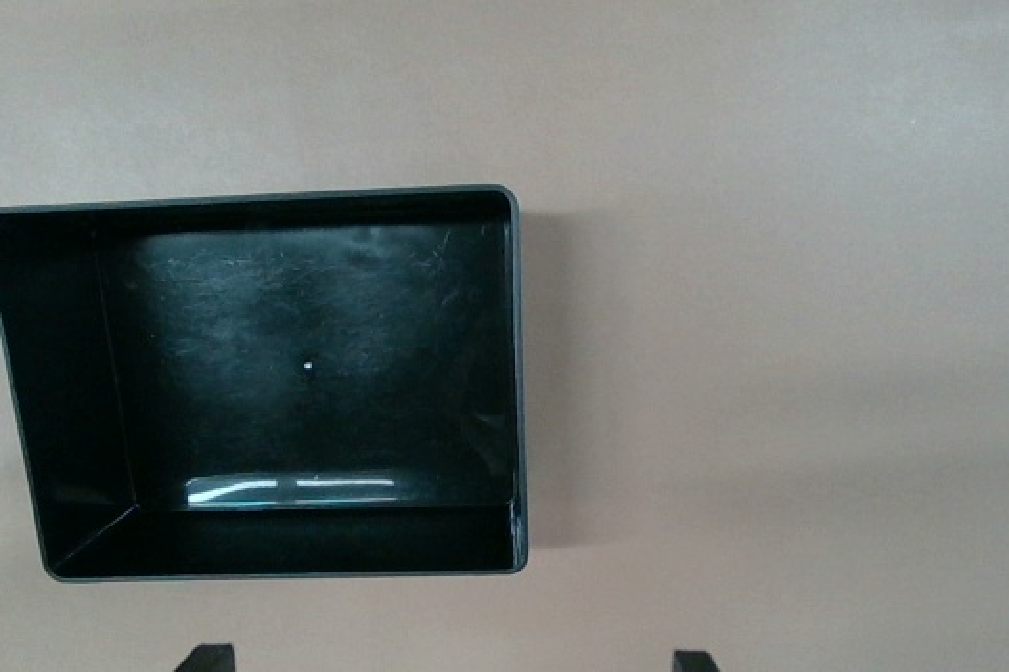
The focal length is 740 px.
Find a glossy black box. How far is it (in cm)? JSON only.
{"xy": [274, 376], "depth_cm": 52.2}
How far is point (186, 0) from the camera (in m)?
0.490
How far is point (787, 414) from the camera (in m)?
0.537
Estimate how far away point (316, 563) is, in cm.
47.0
